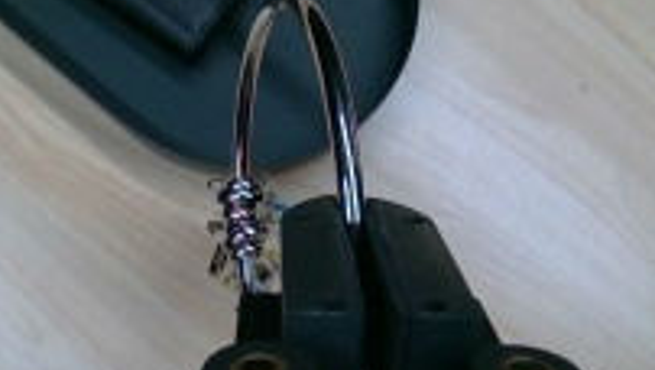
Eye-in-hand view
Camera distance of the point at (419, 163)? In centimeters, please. It's 33.5 centimeters away.
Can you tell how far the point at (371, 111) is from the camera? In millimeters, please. Roughly 325 millimeters from the viewpoint.
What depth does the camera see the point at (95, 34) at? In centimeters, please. About 32.0 centimeters.
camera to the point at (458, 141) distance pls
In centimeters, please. Close to 33.9 centimeters.
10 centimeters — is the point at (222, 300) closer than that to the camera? No
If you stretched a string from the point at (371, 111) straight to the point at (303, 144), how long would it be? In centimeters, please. Straight line: 3.4 centimeters.
